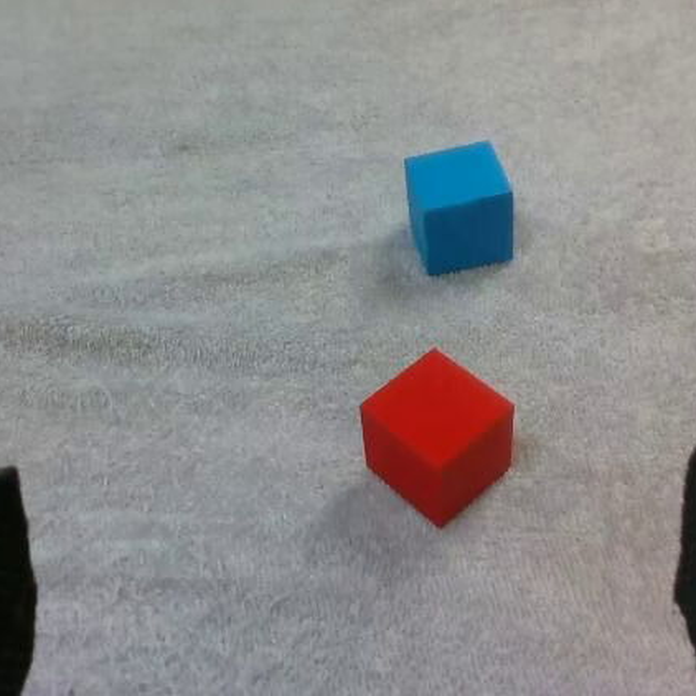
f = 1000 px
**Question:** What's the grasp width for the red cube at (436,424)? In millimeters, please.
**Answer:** A grasp on the red cube at (436,424) requires a jaw opening of about 54 millimeters.

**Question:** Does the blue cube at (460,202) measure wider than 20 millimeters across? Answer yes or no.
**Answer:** yes

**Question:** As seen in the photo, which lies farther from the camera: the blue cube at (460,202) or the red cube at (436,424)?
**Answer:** Between the blue cube at (460,202) and the red cube at (436,424), the more distant from the lens is the blue cube.

